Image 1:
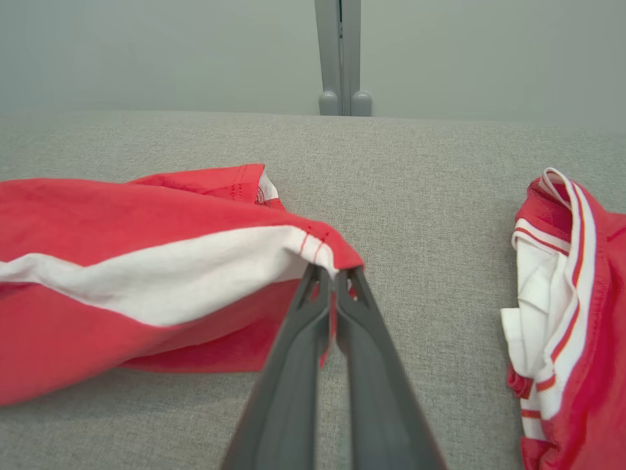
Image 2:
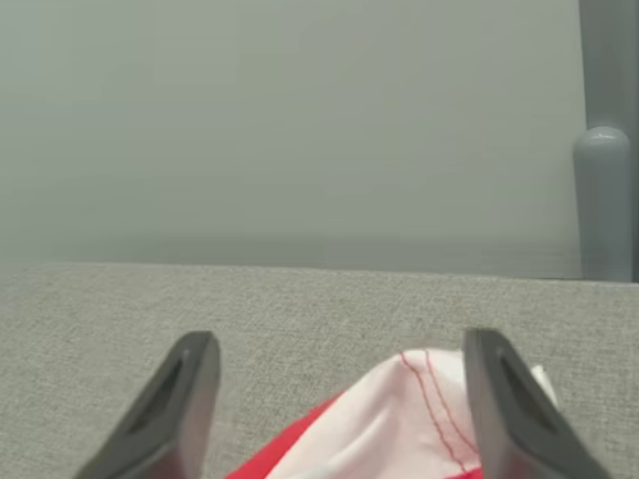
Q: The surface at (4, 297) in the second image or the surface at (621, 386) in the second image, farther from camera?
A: The surface at (4, 297) in the second image.
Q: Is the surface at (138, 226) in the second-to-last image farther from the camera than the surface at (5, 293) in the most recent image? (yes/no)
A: No.
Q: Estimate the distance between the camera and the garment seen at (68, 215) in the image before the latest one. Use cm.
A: 16.7 centimeters.
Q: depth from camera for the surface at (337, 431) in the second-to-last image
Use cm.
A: 15.5 centimeters.
